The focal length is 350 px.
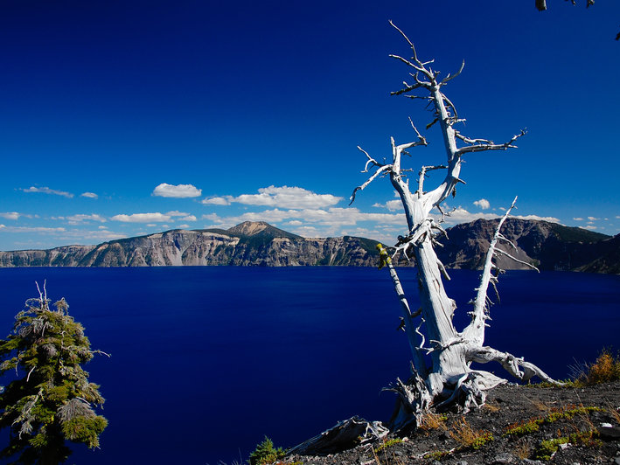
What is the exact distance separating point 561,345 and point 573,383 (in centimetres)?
4701

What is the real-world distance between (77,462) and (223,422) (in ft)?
33.5

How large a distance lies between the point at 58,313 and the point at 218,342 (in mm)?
42440

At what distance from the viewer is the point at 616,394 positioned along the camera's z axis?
6.41 m

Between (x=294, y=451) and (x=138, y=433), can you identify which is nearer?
(x=294, y=451)

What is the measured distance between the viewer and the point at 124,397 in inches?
1363

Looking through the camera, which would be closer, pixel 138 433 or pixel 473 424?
pixel 473 424

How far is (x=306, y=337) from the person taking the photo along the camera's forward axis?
57.4 metres

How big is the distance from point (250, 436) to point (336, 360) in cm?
1891

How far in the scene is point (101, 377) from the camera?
40459 mm

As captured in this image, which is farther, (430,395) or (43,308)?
(43,308)

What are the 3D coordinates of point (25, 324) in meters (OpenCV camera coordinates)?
(-12.38, 4.03, 15.57)

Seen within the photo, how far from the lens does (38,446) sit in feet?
48.3

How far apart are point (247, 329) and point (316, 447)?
197 ft

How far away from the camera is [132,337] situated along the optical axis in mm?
59674

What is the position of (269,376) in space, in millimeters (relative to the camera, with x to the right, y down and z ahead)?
(-4456, 16086, 39463)

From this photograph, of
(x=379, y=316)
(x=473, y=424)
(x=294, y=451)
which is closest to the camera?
(x=473, y=424)

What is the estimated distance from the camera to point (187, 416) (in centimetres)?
3019

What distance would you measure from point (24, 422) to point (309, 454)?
1319 cm

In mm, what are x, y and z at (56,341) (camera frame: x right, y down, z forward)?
(-10868, 4683, 15304)

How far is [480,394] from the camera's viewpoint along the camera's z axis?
6.27 m

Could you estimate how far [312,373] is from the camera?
3955 cm

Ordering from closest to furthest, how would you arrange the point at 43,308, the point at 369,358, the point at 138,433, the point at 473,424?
the point at 473,424 → the point at 43,308 → the point at 138,433 → the point at 369,358
